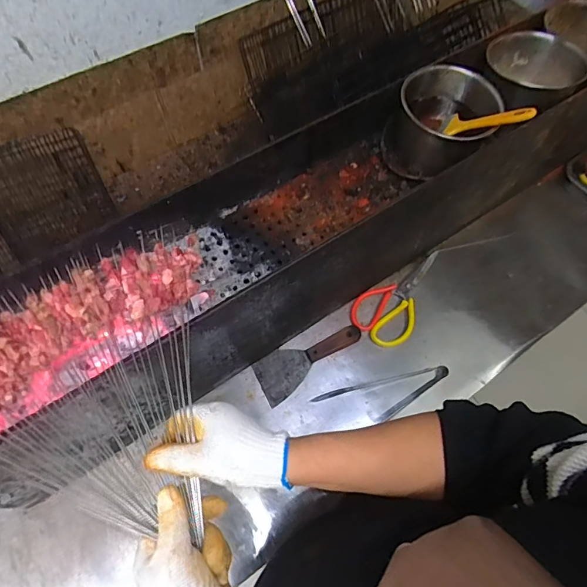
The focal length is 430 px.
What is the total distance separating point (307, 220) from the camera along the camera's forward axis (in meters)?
0.694

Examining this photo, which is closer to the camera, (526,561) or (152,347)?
(526,561)

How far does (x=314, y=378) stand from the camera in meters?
0.743

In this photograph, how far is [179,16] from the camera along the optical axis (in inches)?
31.31

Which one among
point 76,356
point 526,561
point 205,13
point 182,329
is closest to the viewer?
point 526,561

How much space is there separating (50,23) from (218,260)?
458mm

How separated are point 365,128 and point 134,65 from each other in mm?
448

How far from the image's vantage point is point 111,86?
80.2 centimetres

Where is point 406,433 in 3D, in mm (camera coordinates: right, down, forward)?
(110, 137, 420)

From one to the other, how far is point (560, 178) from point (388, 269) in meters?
0.538

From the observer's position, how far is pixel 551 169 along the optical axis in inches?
38.96

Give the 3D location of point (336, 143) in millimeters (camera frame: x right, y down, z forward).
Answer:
(72, -255, 730)

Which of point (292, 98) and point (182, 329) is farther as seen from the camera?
point (292, 98)

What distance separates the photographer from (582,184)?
3.311 feet

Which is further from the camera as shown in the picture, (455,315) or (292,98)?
(292,98)

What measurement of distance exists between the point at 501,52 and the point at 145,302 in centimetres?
78.3

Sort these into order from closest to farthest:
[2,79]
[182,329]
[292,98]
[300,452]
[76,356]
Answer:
[300,452], [182,329], [76,356], [2,79], [292,98]

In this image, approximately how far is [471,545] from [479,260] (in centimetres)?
65.9

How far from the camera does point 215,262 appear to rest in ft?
2.167

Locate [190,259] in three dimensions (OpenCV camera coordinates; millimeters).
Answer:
(-127, -42, 531)

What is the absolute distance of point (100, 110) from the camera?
81.5 cm

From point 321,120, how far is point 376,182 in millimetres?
143

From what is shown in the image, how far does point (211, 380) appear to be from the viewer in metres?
0.695
